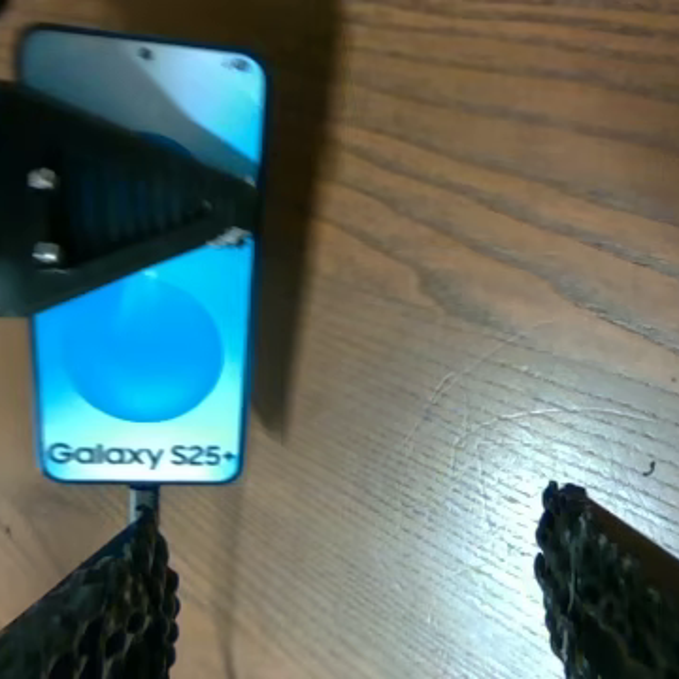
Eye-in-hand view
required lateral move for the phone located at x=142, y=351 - Left
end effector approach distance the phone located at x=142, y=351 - 0.112 m
